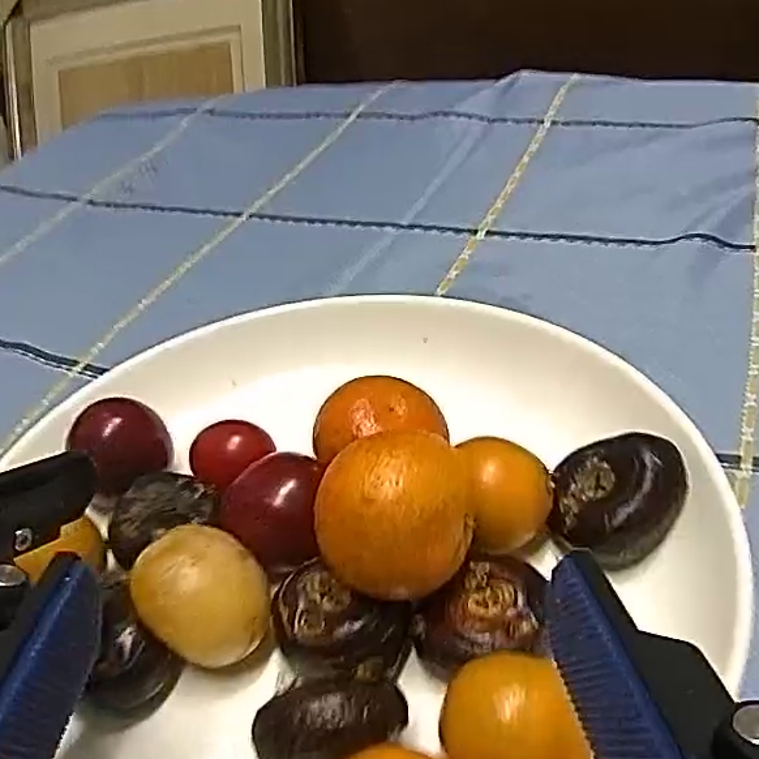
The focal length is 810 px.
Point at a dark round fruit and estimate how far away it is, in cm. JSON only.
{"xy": [224, 449], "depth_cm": 27.7}
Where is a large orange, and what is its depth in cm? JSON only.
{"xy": [390, 502], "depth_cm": 19.8}
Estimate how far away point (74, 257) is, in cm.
50.7
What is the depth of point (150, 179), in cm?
59.3
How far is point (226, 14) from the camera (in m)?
1.231
